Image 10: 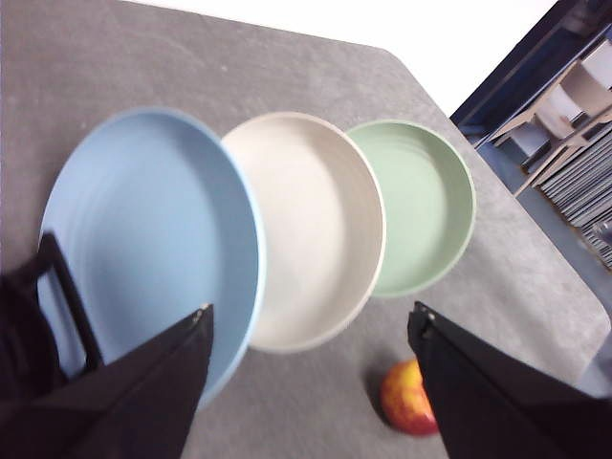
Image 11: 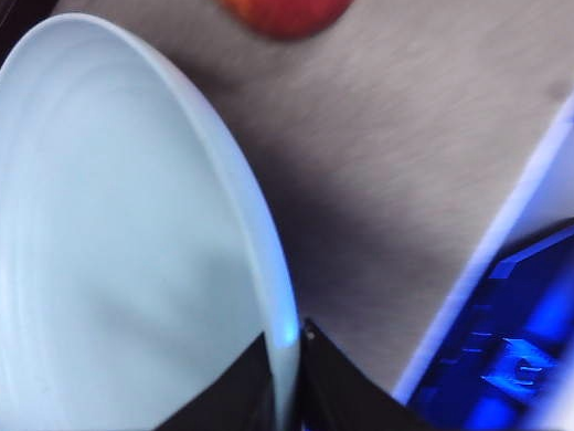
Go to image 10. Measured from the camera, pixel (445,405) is 0.110 m away.
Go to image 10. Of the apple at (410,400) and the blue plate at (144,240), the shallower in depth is the blue plate.
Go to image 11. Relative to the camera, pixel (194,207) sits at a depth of 0.163 m.
